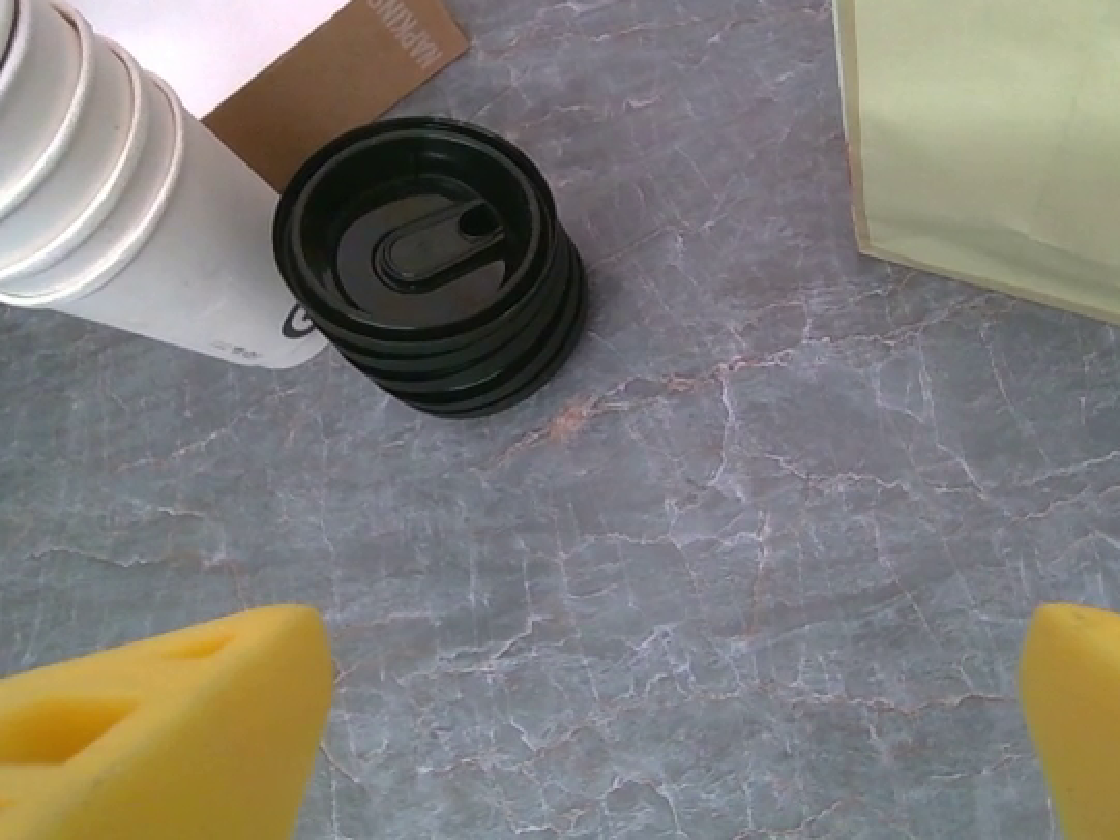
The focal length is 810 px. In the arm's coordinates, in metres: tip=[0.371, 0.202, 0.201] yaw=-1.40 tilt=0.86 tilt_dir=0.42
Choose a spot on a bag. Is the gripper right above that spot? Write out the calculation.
Bag: pixel (1067, 75)
Spot straight below the gripper: (828, 649)
Gap right in the picture ~ 0.070 m
Gap up in the picture ~ 0.113 m
Picture right, in the arm's axes = (cos(yaw), sin(yaw)) = (cos(-1.40), sin(-1.40)) = (0.170, -0.985)
Picture up, in the arm's axes = (-sin(yaw), cos(yaw)) = (0.985, 0.170)
Move = gap right * picture right + gap up * picture up = 0.070 * (0.170, -0.985) + 0.113 * (0.985, 0.170) = (0.123, -0.050) m
Goal = tip + move = (0.371, 0.202) + (0.123, -0.050) = (0.494, 0.152) m
Distance to move = sqrt(0.123**2 + (-0.050)**2) = 0.133 m
Lined up (within 0.02 m)? 0.133 >= 0.02, so no
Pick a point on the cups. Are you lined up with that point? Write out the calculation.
Cups: pixel (94, 158)
Spot straight below the gripper: (828, 649)
Gap right in the picture ~ -0.178 m
Gap up in the picture ~ 0.126 m
Picture right, in the arm's axes = (cos(yaw), sin(yaw)) = (cos(-1.40), sin(-1.40)) = (0.170, -0.985)
Picture up, in the arm's axes = (-sin(yaw), cos(yaw)) = (0.985, 0.170)
Move = gap right * picture right + gap up * picture up = -0.178 * (0.170, -0.985) + 0.126 * (0.985, 0.170) = (0.094, 0.197) m
Goal = tip + move = (0.371, 0.202) + (0.094, 0.197) = (0.465, 0.399) m
Distance to move = sqrt(0.094**2 + 0.197**2) = 0.218 m
Lined up (within 0.02 m)? 0.218 >= 0.02, so no
